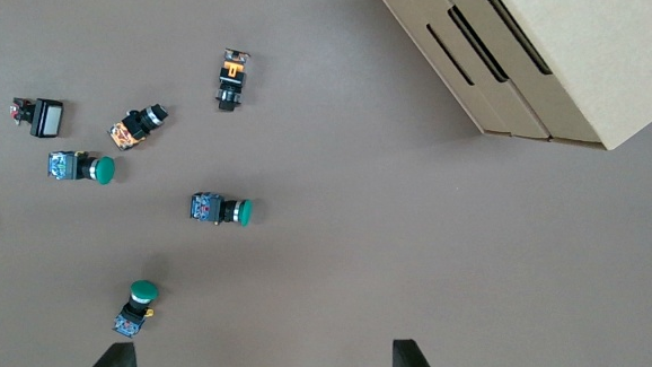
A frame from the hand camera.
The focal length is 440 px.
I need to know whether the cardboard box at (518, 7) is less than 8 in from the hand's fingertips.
nope
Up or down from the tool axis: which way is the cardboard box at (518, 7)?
up
